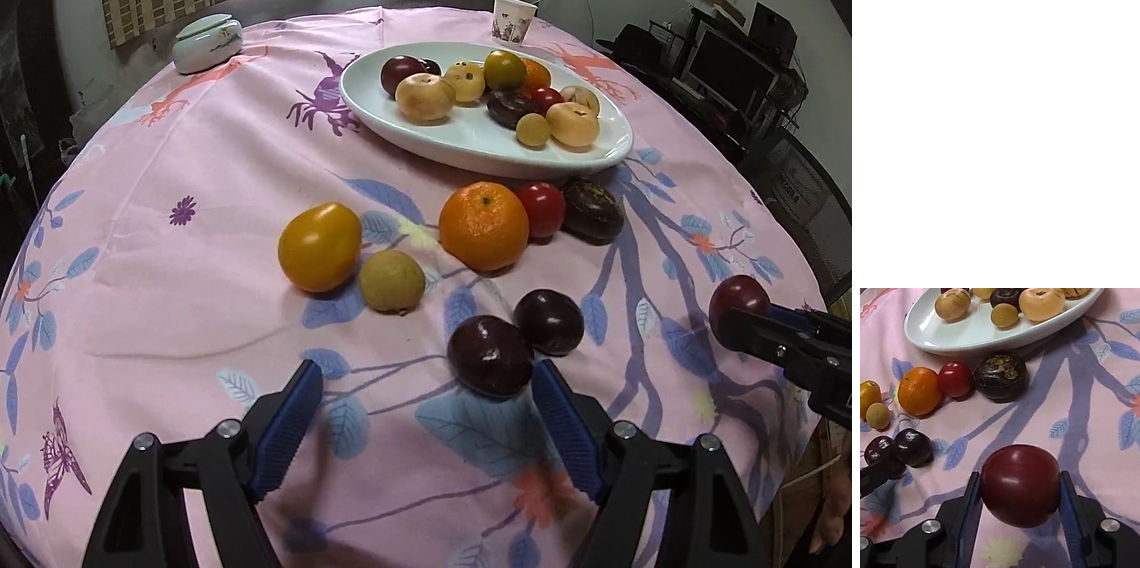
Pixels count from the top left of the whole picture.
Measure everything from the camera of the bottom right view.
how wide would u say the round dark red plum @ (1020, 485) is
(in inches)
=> I'd estimate 1.4 in.
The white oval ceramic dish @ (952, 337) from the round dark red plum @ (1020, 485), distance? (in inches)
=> It comes to 8.8 in.
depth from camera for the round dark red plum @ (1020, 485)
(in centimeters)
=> About 10.2 cm.
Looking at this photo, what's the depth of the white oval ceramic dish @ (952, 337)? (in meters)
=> Roughly 0.271 m.
